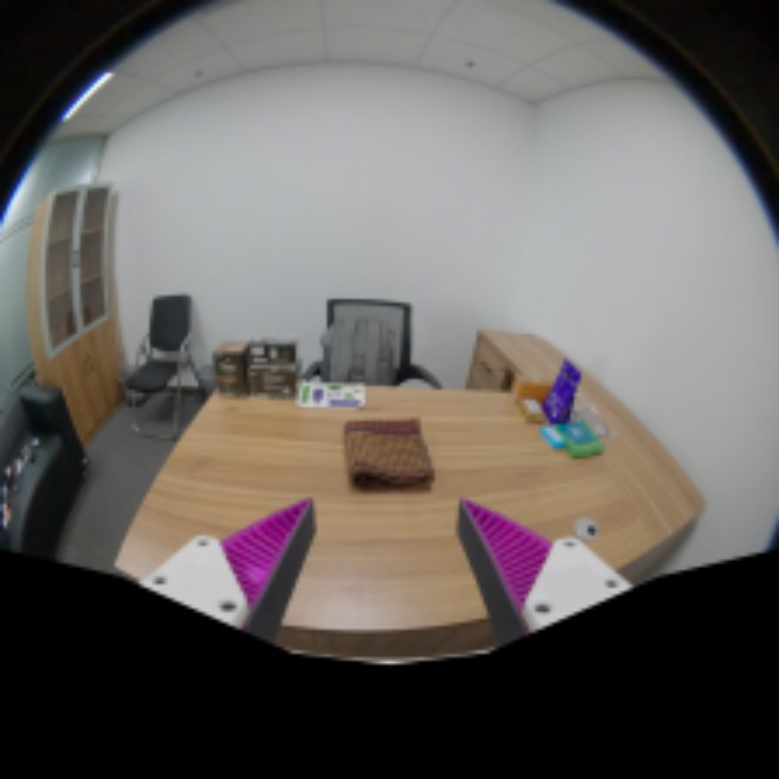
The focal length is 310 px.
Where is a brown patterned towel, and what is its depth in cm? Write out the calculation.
Pixel: (380, 453)
Opposite edges: (349, 455), (426, 451)
Size in the image = √((426 − 349)² + (455 − 451)²) = 77 px
Actual size ≈ 16.5 cm
Depth = focal length × actual size / size in the image = 310 × 16.5 / 77 = 66.4 cm
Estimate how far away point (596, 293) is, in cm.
124.1
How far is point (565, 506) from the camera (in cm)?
55.9
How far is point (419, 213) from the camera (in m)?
1.681
